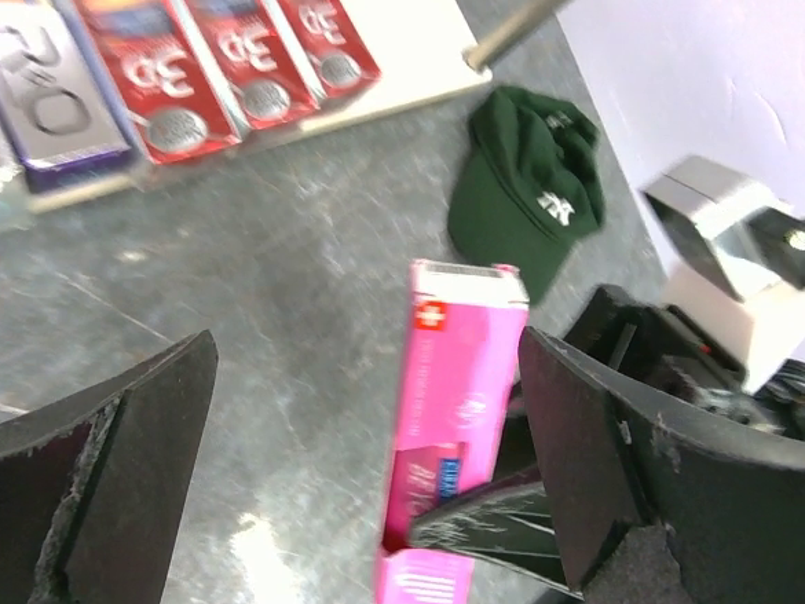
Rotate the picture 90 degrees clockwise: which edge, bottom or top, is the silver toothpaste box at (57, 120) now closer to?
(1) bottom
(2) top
(2) top
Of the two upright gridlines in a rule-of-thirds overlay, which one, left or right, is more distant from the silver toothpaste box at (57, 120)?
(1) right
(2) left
(1) right
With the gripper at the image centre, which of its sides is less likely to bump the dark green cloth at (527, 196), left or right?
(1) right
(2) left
(2) left
